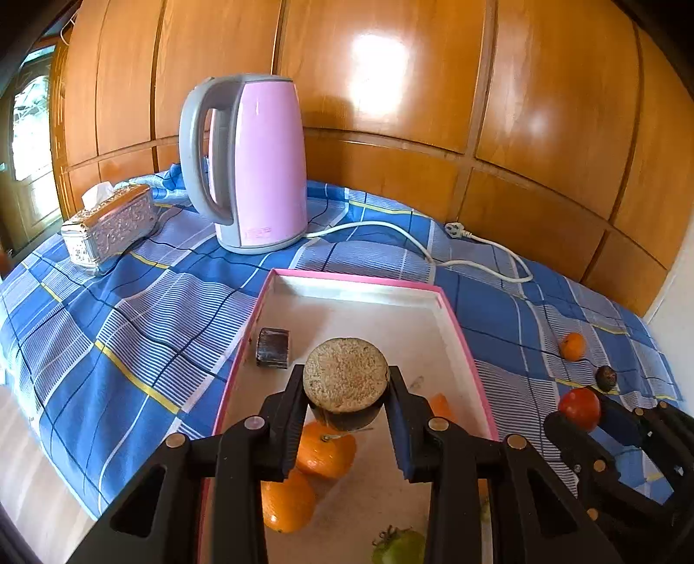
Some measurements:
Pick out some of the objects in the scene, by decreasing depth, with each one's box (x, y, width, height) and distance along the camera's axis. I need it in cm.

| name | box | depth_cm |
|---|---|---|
| white power cord | [305, 221, 228, 62] | 47.0 |
| pink electric kettle | [179, 74, 128, 180] | 29.9 |
| white tray | [200, 270, 298, 294] | 27.0 |
| orange fruit | [428, 393, 29, 30] | 18.8 |
| orange fruit | [296, 421, 61, 58] | 13.2 |
| orange fruit | [261, 469, 55, 64] | 10.8 |

